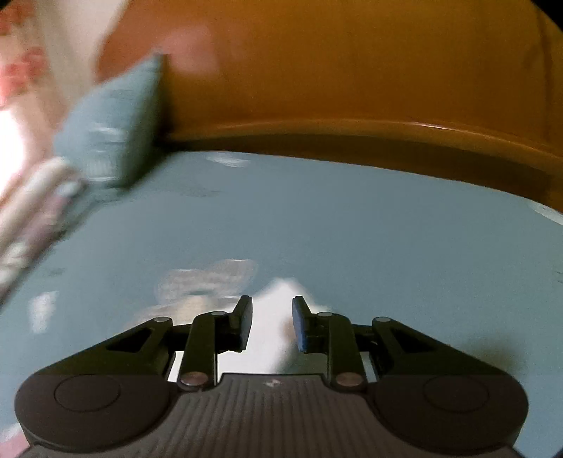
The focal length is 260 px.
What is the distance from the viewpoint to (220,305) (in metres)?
0.256

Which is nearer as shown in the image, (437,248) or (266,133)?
(437,248)

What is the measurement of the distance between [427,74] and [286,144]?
0.284 metres

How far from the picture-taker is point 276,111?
1.457 feet

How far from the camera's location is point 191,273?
0.307 m

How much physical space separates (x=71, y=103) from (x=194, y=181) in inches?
81.85

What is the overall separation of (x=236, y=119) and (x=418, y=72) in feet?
1.257

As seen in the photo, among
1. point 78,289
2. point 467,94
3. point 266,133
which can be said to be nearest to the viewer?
point 467,94

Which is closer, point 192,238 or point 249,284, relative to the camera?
point 249,284

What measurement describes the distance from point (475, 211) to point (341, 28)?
0.309 m

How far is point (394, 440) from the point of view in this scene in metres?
0.036

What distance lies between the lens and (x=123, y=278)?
0.342 m

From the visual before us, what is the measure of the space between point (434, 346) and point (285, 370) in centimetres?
14.1

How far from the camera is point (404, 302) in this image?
0.198m

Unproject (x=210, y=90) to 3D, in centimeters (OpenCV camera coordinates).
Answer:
(-14.5, -34.3, 51.1)

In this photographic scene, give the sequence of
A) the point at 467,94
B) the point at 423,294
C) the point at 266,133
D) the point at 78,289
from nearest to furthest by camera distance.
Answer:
the point at 423,294, the point at 467,94, the point at 78,289, the point at 266,133

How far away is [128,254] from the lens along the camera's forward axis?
0.384 meters

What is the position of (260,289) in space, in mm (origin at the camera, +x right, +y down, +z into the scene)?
(-14, 47, 255)

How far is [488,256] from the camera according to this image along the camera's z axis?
193 millimetres

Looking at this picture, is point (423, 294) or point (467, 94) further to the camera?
point (467, 94)

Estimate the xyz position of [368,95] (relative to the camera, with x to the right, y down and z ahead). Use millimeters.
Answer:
(136, -212, 319)

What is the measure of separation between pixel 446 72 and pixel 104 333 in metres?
0.554

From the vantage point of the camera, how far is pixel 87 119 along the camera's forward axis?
1.858 ft
